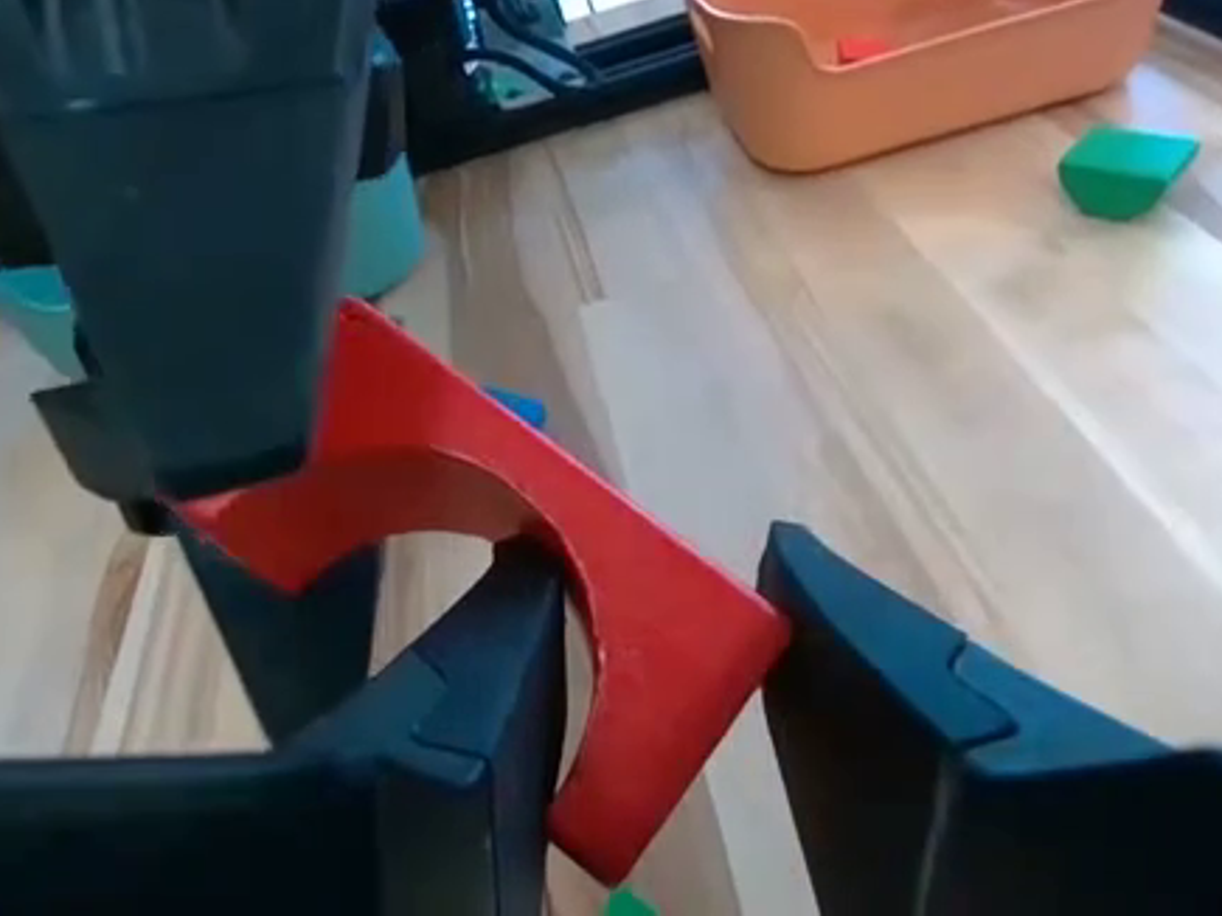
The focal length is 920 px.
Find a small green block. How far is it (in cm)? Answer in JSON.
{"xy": [1122, 167], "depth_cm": 32.6}
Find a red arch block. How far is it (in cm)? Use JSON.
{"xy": [431, 462], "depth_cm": 9.7}
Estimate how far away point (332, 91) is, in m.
0.081
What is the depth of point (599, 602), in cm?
8.8
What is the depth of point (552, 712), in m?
0.085
